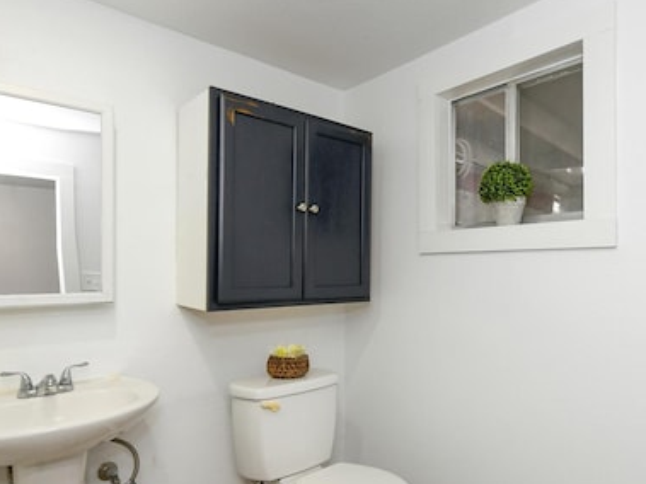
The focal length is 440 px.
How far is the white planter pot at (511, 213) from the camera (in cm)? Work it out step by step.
Edges: (491, 205), (525, 205)
Actual size ≈ 12.6 cm
Apparent size = 525 - 491 = 34 px
Depth = focal length · actual size / apparent size = 440 · 12.6 / 34 = 163.1 cm
